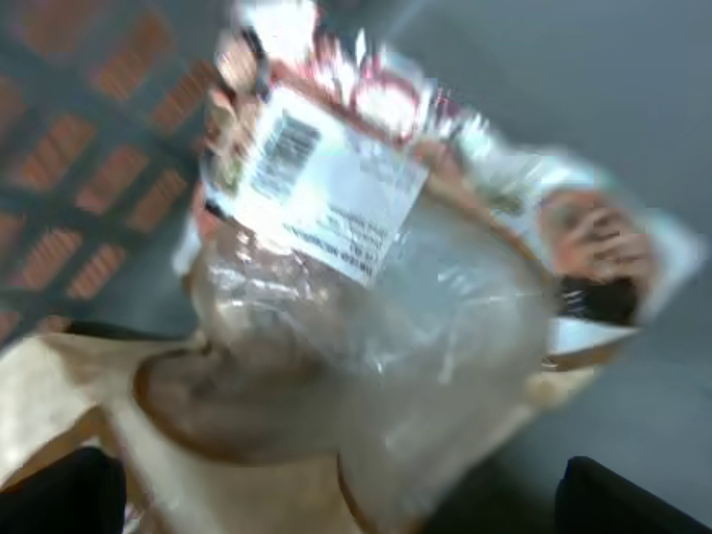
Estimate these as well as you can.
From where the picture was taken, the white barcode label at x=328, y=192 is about 14.4 cm away.
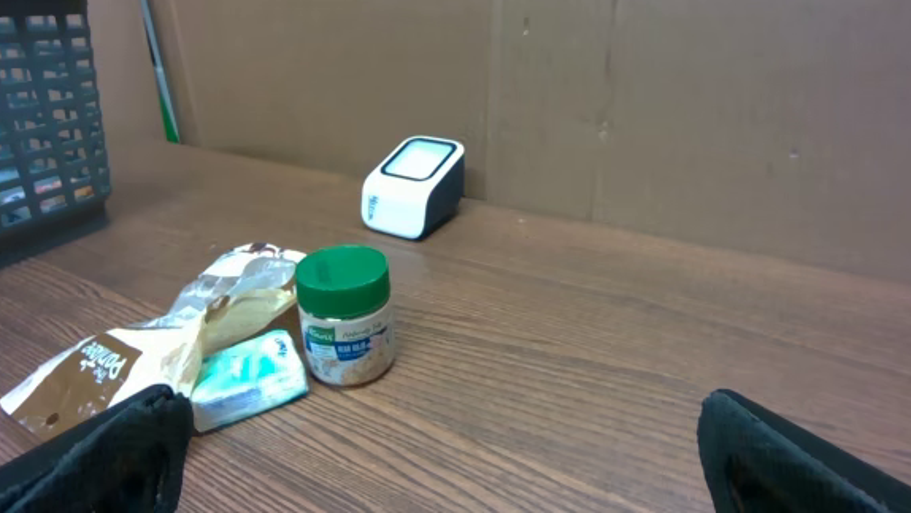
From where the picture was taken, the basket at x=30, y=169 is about 53.6 cm away.
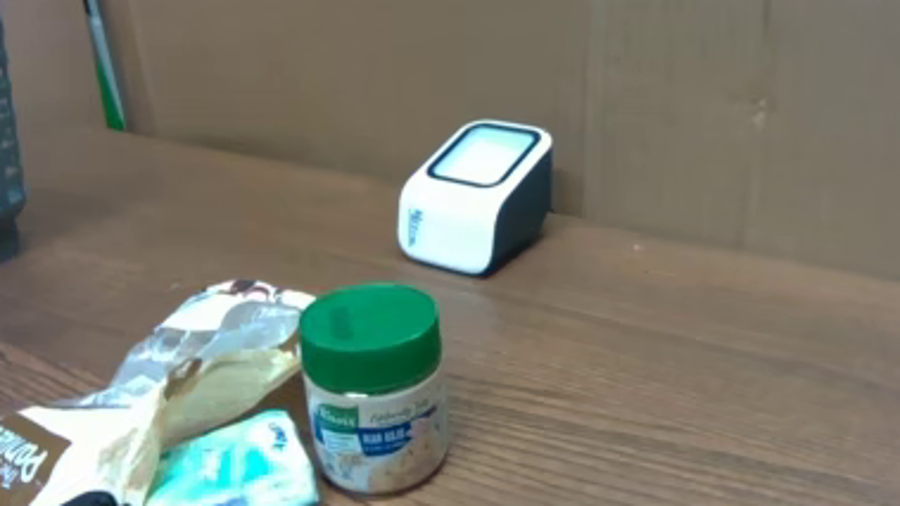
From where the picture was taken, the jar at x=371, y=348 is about 34.1 cm away.
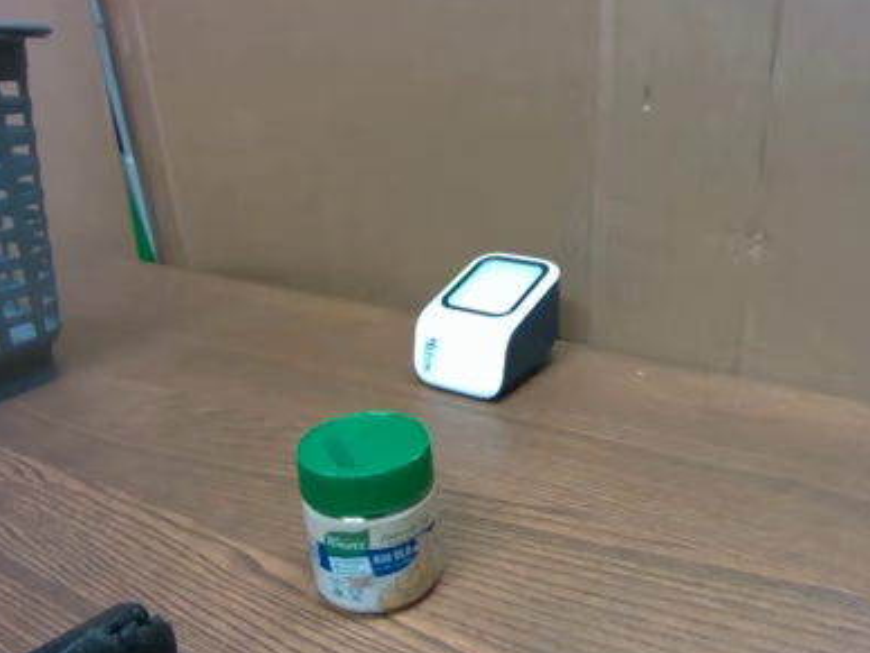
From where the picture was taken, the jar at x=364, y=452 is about 35.5 cm away.
